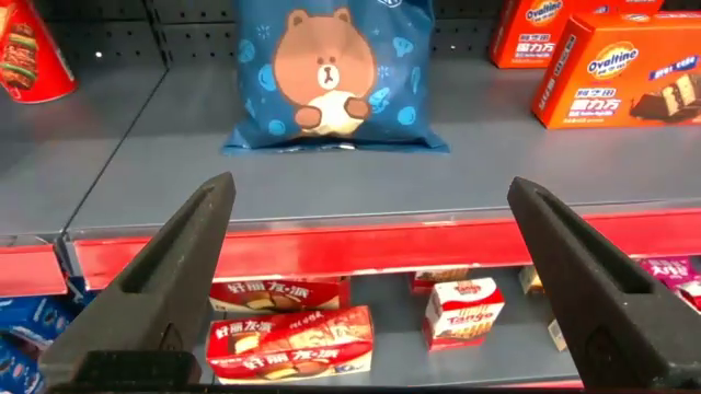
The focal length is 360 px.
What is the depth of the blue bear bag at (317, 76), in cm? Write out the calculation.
Actual size ≈ 16.7 cm
Edge pixels: (238, 76), (426, 76)
Size in pixels = 426 − 238 = 188 px
Distance = focal length × actual size / size in pixels = 360 × 16.7 / 188 = 32.0 cm
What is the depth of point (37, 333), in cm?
53.3
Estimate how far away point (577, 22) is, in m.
0.320
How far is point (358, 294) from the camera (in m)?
0.680
